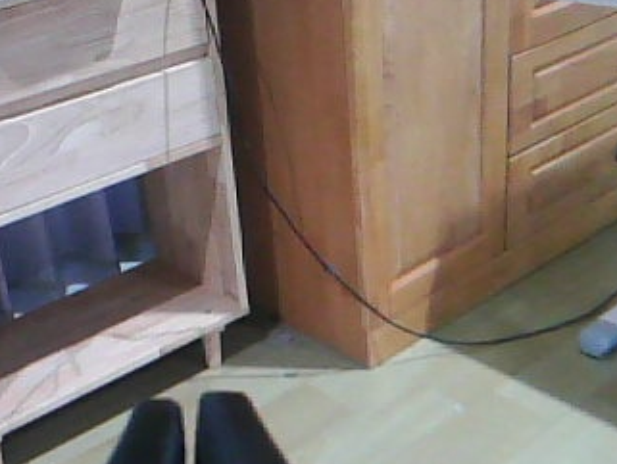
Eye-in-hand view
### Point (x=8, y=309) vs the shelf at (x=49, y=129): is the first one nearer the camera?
no

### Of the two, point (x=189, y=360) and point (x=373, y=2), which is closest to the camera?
point (x=373, y=2)

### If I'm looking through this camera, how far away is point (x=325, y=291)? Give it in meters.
1.73 m

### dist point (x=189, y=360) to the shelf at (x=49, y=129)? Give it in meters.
0.59 m

